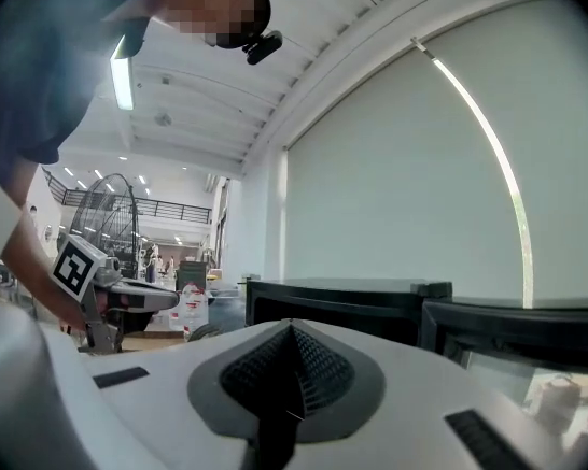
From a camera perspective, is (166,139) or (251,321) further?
(166,139)

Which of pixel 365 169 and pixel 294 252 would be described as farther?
pixel 294 252

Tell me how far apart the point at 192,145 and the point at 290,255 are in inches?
102.95

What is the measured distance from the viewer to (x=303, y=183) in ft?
5.56

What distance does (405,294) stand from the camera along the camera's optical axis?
0.18 m

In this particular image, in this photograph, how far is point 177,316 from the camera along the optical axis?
5.604ft

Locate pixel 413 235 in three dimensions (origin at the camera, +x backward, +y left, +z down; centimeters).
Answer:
(-76.1, -64.3, -0.5)

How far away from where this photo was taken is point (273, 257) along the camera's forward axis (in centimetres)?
175.8

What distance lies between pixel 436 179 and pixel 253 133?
2.50 m

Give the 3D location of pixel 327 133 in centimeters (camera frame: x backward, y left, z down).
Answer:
(-144.3, -33.4, -100.2)

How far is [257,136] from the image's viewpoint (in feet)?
7.61

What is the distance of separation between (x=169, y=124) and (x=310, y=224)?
2.04 metres

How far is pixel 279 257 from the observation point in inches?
70.90

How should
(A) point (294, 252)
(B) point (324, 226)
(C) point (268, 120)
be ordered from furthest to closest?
(C) point (268, 120) > (A) point (294, 252) > (B) point (324, 226)

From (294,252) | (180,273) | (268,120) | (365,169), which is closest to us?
(365,169)

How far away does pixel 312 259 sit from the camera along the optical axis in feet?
4.64

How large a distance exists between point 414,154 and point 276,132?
71.09 inches

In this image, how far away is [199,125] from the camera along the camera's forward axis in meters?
1.97

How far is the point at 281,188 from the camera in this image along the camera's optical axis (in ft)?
6.54

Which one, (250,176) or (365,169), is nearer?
(365,169)

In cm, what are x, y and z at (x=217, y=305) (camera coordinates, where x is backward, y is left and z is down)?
(-133.5, 71.7, 65.8)

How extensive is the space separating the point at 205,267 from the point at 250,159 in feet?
7.15

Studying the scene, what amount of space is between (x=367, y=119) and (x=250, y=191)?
189.8 cm
